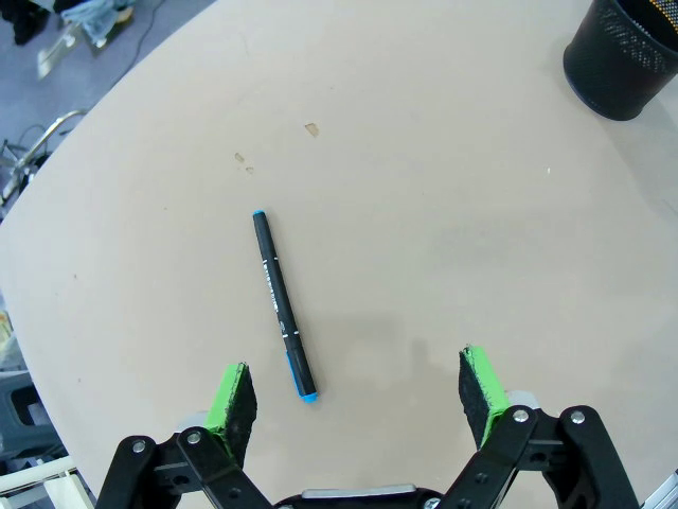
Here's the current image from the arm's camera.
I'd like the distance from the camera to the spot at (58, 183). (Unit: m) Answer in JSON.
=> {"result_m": 0.303}
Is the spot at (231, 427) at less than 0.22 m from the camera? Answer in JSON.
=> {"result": true}
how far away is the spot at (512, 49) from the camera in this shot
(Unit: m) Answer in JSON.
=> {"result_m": 0.245}
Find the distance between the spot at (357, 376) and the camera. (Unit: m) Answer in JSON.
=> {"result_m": 0.240}
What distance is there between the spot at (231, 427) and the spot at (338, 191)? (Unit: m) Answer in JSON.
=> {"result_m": 0.179}
